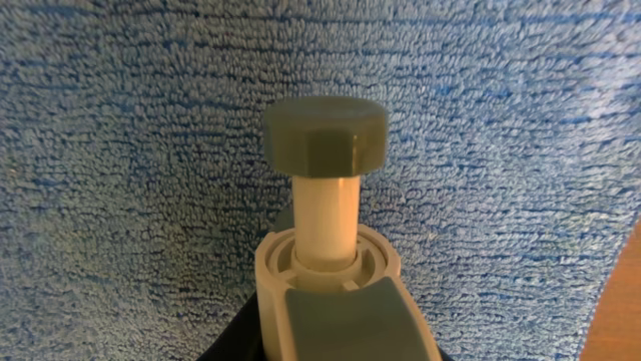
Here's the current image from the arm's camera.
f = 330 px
does pixel column 565, row 196 sit further than 0.2 m away from the lens no
Between pixel column 52, row 255 and pixel column 321, row 129, which is nearer the lens? That would be pixel column 321, row 129.
What is the true 3D distance from pixel column 52, row 255 to pixel column 98, row 86? Around 0.054 m.
How far does the camera sit from pixel column 537, row 169? Looks like 0.089 m.
What distance is there between pixel column 208, row 189 and pixel column 321, row 129? About 0.046 m apart.
Checking: how far is pixel column 154, row 227 from my camera right now? About 0.095 m from the camera.
Pixel column 208, row 189 — depth? About 0.092 m from the camera.
